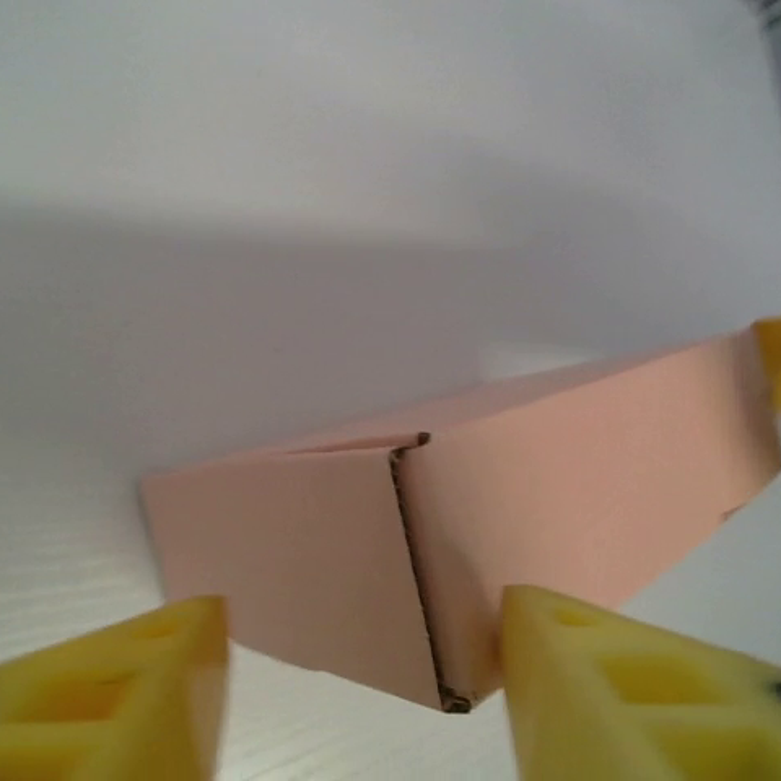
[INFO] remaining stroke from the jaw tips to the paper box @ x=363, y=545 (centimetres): 1.1
